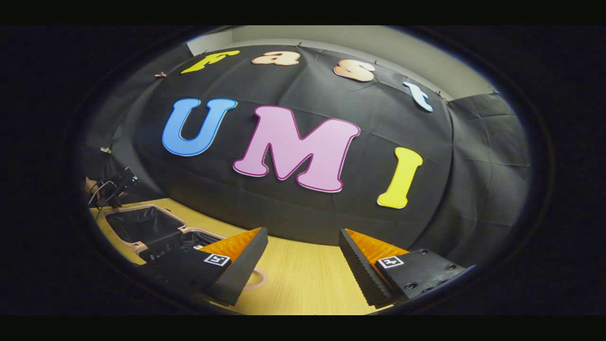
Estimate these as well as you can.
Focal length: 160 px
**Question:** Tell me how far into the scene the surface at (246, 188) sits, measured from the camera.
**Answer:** 491 millimetres

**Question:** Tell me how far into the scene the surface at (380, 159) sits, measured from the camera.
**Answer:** 497 millimetres

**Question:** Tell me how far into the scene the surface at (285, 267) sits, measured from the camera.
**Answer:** 397 millimetres

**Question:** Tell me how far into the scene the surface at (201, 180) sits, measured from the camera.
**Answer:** 490 millimetres

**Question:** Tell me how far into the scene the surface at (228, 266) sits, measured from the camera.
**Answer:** 64 millimetres

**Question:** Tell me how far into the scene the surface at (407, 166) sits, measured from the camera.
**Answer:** 507 millimetres

